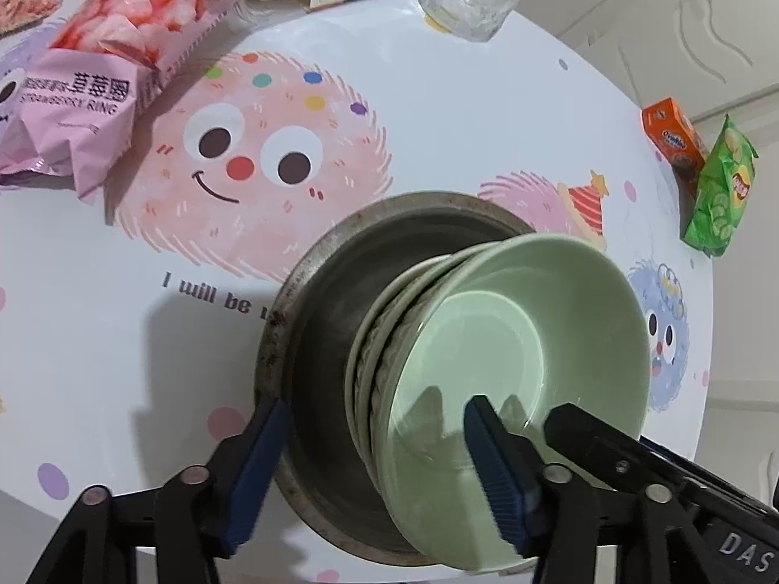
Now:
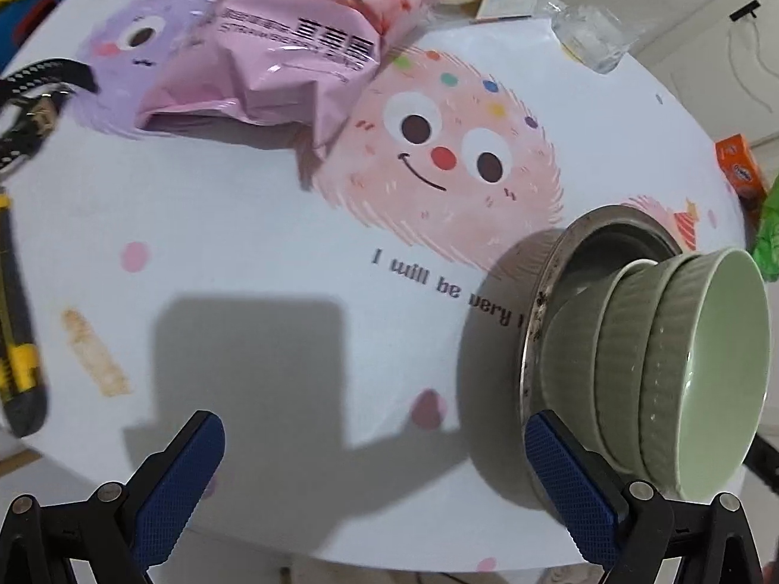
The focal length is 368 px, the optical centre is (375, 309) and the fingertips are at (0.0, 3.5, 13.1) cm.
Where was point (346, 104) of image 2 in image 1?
[108, 148]
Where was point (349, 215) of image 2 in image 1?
[143, 243]
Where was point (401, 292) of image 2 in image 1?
[189, 312]
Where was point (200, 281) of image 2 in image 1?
[37, 315]
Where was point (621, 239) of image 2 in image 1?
[438, 231]
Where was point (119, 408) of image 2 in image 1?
[0, 424]
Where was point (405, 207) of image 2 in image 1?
[194, 227]
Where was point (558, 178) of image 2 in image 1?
[387, 166]
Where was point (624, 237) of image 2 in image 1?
[443, 228]
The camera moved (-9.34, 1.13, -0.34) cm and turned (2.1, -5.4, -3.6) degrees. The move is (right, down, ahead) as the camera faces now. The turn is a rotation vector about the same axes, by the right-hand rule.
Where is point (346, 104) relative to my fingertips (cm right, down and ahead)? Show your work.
Same point in image 1: (108, 148)
Lens distortion: too large to triangulate
Depth by eye ~ 13.8 cm
Right of the camera ~ -1.3 cm
Down from the camera ~ -8.7 cm
From the fingertips = (right, down, depth) - fingertips = (-1.3, -8.7, 13.8) - (0.0, 3.5, 13.1) = (-1.3, -12.2, 0.7) cm
Between the fingers? no
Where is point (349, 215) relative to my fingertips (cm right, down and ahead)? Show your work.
Same point in image 1: (143, 243)
Lens distortion: too large to triangulate
Depth by eye ~ 18.2 cm
Right of the camera = (x - centre x) * depth / focal length = (349 - 375) * 18.2 / 368 = -1.3 cm
Down from the camera = (y - centre y) * depth / focal length = (215 - 309) * 18.2 / 368 = -4.6 cm
From the fingertips = (right, down, depth) - fingertips = (-1.3, -4.6, 18.2) - (0.0, 3.5, 13.1) = (-1.3, -8.1, 5.1) cm
Between the fingers? no
